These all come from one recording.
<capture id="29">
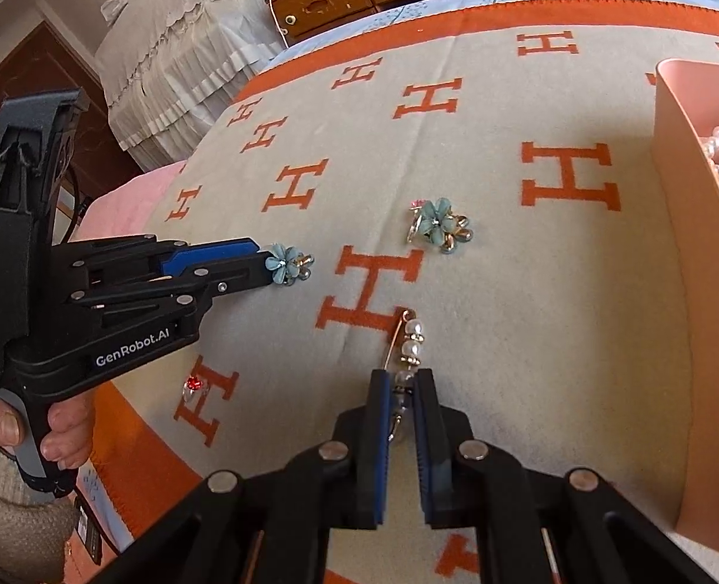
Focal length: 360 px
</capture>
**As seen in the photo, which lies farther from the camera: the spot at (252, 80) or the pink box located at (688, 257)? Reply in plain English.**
Given the spot at (252, 80) and the pink box located at (688, 257), the farther one from the lens is the spot at (252, 80).

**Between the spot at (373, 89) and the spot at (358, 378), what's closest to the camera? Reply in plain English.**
For the spot at (373, 89) versus the spot at (358, 378), closer to the camera is the spot at (358, 378).

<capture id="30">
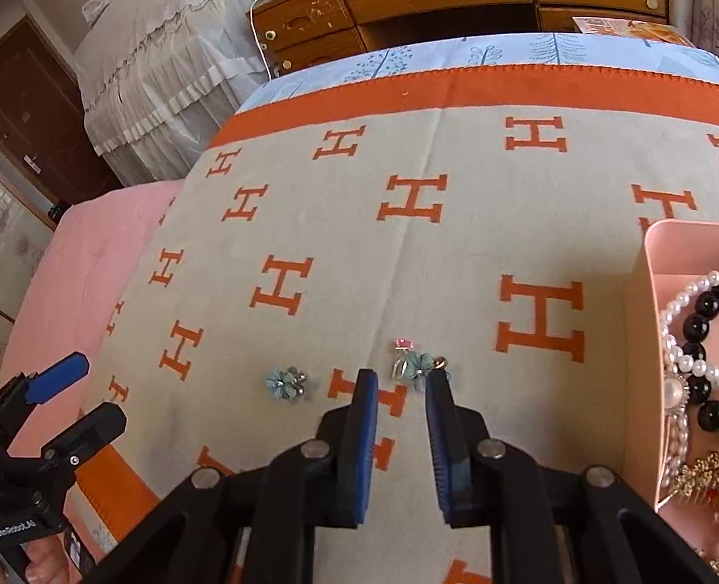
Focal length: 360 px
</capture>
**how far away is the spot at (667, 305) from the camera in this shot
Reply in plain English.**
The range from the camera to the spot at (667, 305) is 12.6 cm.

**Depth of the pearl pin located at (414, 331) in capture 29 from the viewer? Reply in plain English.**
The z-distance from the camera to the pearl pin located at (414, 331) in capture 29 is 14.0 cm.

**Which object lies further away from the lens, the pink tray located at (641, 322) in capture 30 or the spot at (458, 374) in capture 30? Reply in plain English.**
Comparing the pink tray located at (641, 322) in capture 30 with the spot at (458, 374) in capture 30, the object at greater depth is the spot at (458, 374) in capture 30.

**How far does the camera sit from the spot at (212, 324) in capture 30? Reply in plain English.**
The spot at (212, 324) in capture 30 lies at roughly 26.6 cm from the camera.

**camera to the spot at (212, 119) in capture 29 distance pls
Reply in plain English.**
Along the camera's viewing axis, the spot at (212, 119) in capture 29 is 135.7 cm out.

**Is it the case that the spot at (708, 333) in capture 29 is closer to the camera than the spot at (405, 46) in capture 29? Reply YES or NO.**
YES

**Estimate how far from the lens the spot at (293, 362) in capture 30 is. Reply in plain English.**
The distance between the camera and the spot at (293, 362) in capture 30 comes out to 21.7 cm.

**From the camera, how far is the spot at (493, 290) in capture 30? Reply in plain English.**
The spot at (493, 290) in capture 30 lies at roughly 18.5 cm from the camera.

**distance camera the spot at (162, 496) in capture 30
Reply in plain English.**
The estimated depth of the spot at (162, 496) in capture 30 from the camera is 21.0 cm.

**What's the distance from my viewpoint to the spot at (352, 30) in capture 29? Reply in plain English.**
In camera coordinates, the spot at (352, 30) in capture 29 has a depth of 39.4 cm.

